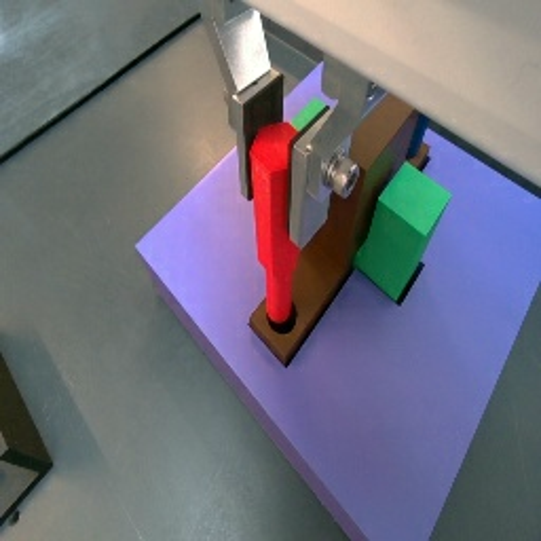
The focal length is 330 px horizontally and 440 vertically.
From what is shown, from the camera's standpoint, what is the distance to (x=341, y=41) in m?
0.075

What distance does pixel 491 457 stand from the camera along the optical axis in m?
0.228

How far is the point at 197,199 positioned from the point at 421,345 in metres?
0.180

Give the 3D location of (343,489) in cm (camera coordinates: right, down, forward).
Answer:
(4.2, 8.8, 17.6)

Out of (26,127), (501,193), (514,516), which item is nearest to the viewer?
(514,516)

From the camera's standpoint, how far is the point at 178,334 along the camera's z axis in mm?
275

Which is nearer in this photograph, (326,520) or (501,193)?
(326,520)

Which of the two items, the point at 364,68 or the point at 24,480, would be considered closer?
the point at 364,68

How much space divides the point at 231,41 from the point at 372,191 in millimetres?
100

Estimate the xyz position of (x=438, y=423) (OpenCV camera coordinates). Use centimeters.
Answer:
(10.0, 6.6, 18.7)

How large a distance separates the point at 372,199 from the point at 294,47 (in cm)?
30.7

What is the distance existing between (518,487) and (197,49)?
47.5cm

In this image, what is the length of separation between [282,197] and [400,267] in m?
0.096

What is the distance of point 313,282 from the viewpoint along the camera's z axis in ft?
0.711

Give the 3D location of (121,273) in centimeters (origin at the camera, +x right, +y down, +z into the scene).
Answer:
(-13.1, 0.3, 30.2)

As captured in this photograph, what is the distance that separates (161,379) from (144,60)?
0.334 metres

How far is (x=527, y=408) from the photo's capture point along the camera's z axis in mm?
240

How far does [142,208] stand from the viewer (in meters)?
0.332

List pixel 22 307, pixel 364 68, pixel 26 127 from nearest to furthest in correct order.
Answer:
1. pixel 364 68
2. pixel 22 307
3. pixel 26 127

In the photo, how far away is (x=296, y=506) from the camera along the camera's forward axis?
221 mm

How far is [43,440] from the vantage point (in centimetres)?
24.5

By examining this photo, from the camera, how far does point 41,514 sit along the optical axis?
0.225 m

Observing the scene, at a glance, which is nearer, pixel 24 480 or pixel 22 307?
pixel 24 480
